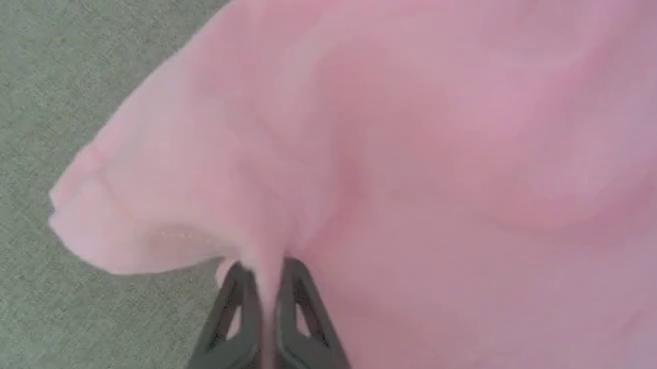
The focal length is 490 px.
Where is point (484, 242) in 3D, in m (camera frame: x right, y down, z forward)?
(0.044, 0.017, 0.144)

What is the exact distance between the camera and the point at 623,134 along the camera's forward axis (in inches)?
5.69

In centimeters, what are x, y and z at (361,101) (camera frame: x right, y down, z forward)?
(0.9, -2.4, 14.4)

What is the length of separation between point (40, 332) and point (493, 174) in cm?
17.7

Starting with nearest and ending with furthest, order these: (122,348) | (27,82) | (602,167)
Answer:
(602,167) → (122,348) → (27,82)

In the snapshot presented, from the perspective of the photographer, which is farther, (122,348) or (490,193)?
(122,348)

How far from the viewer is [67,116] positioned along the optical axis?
20.9 cm

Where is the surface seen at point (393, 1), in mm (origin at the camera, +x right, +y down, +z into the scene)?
(19, -53, 146)

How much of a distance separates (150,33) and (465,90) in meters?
0.15

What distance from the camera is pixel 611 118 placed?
14.5 cm

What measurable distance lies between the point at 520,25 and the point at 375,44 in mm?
43

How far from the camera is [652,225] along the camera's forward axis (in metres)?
0.15

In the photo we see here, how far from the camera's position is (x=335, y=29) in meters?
0.14

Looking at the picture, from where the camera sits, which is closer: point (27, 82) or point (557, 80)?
point (557, 80)

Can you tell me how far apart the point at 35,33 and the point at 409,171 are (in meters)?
0.19

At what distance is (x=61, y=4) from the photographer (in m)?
0.23

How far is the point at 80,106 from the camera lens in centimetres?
21.0

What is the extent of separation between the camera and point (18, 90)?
0.22 m

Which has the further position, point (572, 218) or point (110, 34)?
point (110, 34)

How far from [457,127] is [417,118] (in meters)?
0.01

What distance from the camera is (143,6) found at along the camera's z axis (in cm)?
22.3

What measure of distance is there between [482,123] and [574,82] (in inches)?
1.14

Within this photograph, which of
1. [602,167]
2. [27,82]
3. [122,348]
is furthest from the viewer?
[27,82]
